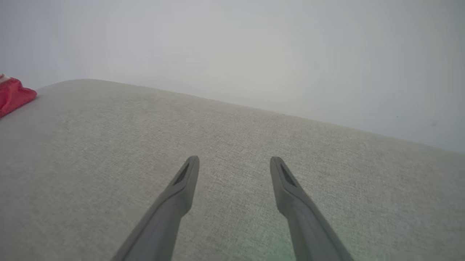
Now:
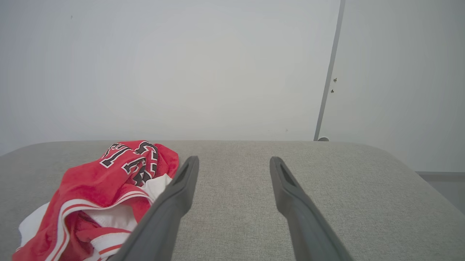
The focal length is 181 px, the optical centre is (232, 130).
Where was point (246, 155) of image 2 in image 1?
[401, 184]
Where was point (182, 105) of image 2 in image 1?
[259, 50]
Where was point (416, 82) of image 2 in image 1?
out of view
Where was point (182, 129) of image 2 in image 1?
[251, 89]
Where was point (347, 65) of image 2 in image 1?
out of view
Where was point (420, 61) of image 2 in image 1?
out of view
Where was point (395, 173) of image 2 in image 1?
out of view
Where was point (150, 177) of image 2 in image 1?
hidden
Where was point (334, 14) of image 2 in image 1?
out of view
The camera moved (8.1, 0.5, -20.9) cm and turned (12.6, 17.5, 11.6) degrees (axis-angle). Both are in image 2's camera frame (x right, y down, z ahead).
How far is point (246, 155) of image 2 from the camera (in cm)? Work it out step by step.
In image 1: (401, 184)
Lens distortion: too large to triangulate
Estimated depth ≈ 39.7 cm
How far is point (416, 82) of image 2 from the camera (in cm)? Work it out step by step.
In image 1: out of view, so can't triangulate
Estimated depth ≈ 59.4 cm
